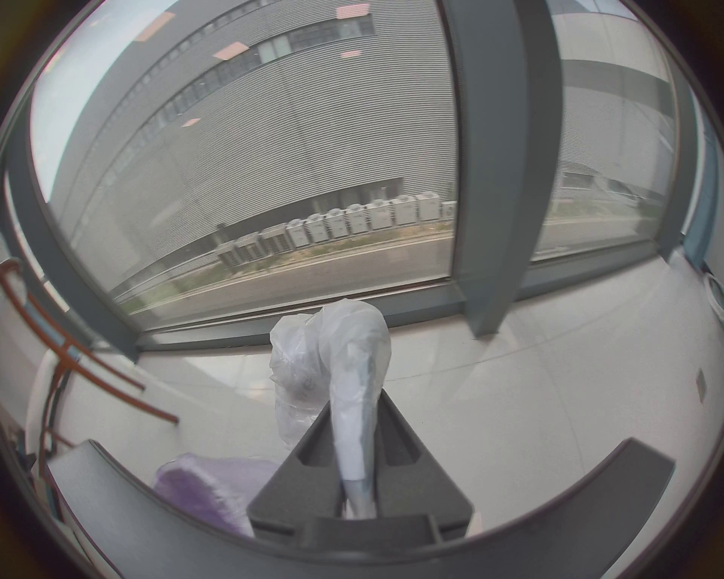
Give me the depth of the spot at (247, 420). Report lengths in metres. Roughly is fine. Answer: Roughly 0.38 m.
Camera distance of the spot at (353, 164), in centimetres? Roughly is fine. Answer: The spot at (353, 164) sits about 31 cm away.
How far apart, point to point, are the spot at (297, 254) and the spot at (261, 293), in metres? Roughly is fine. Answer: I get 0.18 m.
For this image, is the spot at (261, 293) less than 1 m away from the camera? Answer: Yep
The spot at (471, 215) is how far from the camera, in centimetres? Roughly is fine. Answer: Its depth is about 33 cm.
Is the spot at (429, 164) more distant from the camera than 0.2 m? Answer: Yep
